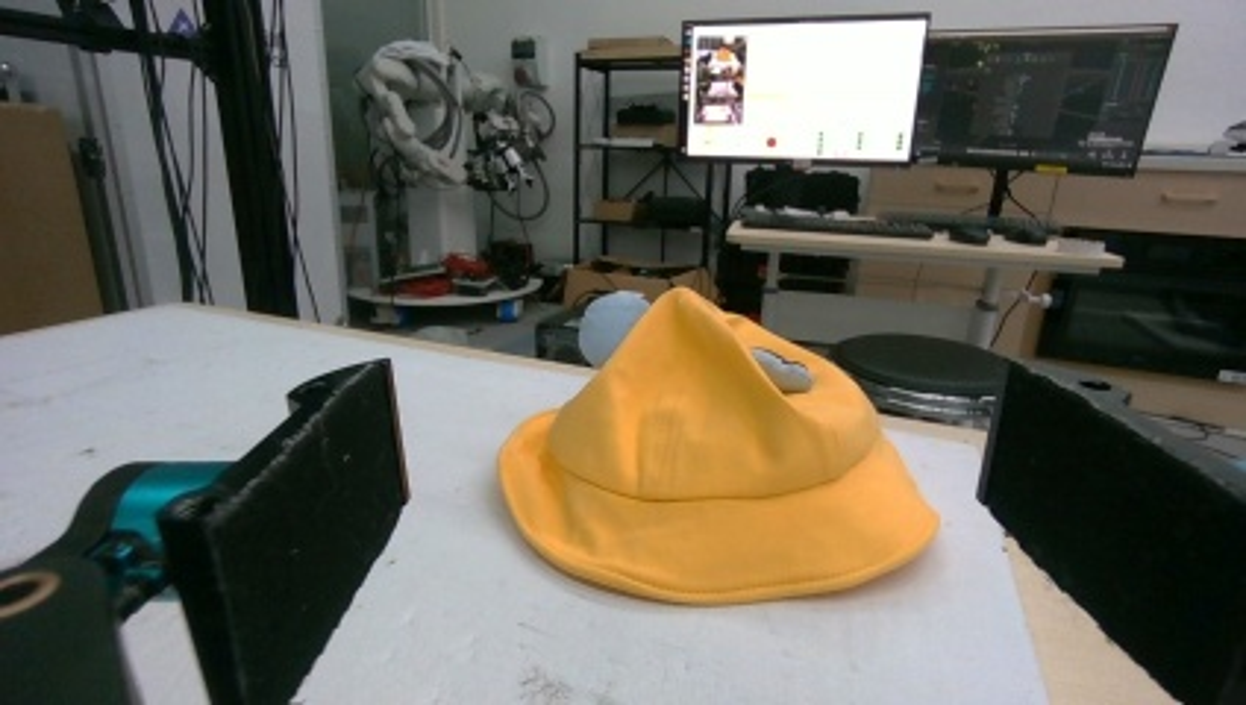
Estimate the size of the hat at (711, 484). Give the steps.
True size ≈ 14.4 cm
Endpoints: (600, 366), (815, 595)
Size in the image = sqrt((815 - 600)^2 + (595 - 366)^2) = 314 px
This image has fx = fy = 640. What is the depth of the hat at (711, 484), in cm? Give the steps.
Depth = focal length * true size / size in the image = 640 * 14.4 / 314 = 29.4 cm
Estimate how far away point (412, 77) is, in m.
2.867
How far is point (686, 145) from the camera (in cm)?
179.5
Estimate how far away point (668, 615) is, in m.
0.255
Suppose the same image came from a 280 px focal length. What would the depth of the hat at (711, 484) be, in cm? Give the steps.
Depth = focal length * true size / size in the image = 280 * 14.4 / 314 = 12.8 cm
